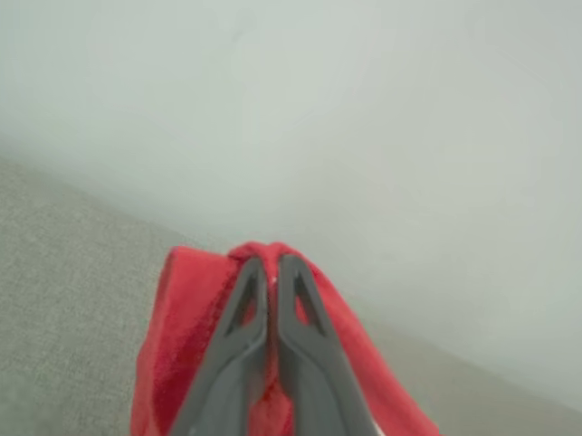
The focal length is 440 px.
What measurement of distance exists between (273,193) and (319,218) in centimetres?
6.1

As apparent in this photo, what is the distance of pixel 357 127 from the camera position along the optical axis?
0.451 meters

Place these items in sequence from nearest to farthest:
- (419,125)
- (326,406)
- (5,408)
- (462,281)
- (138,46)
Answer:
(326,406) < (5,408) < (138,46) < (419,125) < (462,281)

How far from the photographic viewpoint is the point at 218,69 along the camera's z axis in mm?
415

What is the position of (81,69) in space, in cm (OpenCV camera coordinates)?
(-19.4, -13.8, 40.5)

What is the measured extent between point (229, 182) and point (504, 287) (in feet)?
1.224

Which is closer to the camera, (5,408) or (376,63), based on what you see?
(5,408)

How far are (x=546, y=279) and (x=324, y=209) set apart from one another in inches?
12.08

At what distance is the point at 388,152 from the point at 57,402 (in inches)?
14.94

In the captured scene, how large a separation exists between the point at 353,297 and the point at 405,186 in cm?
15.6

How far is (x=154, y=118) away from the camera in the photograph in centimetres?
43.1

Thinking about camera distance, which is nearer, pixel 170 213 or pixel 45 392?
pixel 45 392

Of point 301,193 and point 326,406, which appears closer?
point 326,406

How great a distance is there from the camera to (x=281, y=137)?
449 millimetres

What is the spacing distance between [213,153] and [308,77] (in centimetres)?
11.9

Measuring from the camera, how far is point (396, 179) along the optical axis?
48.0 centimetres

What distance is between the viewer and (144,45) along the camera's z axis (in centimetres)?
40.0

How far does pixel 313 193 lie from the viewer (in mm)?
481

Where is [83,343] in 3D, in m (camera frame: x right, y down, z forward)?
(-0.108, 0.065, 0.217)

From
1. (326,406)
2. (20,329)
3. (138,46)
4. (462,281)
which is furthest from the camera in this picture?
(462,281)

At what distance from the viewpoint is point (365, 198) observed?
489 mm

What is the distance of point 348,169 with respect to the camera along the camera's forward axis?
471mm

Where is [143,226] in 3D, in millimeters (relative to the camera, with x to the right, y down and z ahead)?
(-115, 7, 337)
